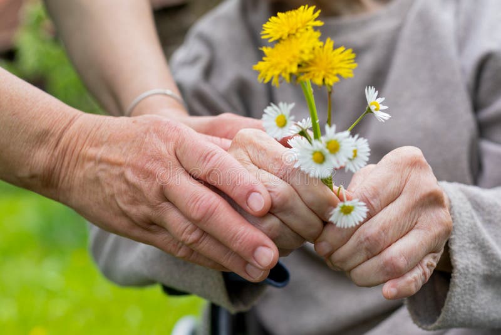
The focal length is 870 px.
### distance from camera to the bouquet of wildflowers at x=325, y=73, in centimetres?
The camera is 59.5 centimetres from the bouquet of wildflowers at x=325, y=73.

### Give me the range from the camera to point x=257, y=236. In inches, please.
I'd say 26.6 inches.

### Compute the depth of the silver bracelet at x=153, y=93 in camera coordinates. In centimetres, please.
The camera is 87.0 centimetres from the silver bracelet at x=153, y=93.

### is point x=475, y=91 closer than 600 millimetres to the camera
No

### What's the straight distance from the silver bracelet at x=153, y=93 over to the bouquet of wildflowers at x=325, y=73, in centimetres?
31.3 centimetres or so.

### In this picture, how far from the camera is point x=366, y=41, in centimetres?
Roughly 95.4 centimetres.

